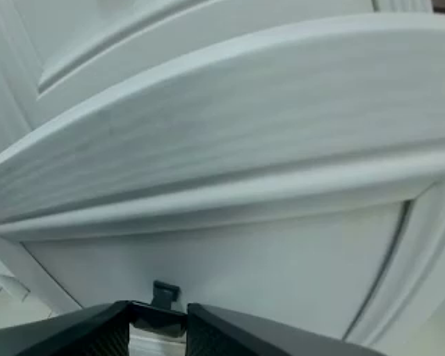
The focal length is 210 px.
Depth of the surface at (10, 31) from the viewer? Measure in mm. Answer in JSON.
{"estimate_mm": 111}
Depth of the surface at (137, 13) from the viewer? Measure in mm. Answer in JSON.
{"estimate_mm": 120}
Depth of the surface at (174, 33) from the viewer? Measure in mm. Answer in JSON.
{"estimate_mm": 128}
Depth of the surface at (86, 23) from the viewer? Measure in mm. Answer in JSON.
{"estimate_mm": 121}
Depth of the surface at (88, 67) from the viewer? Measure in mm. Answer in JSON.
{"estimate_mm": 136}
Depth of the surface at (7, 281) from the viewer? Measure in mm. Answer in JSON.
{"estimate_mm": 392}
